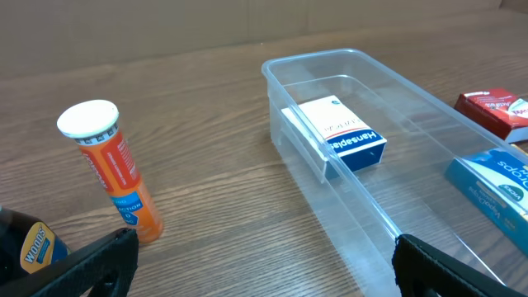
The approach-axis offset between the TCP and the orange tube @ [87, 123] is 8.0 centimetres.
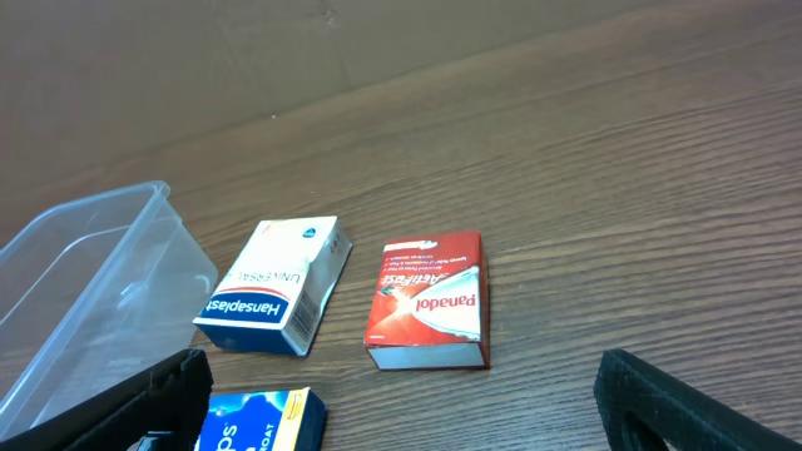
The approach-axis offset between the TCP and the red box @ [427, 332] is 11.7 centimetres.
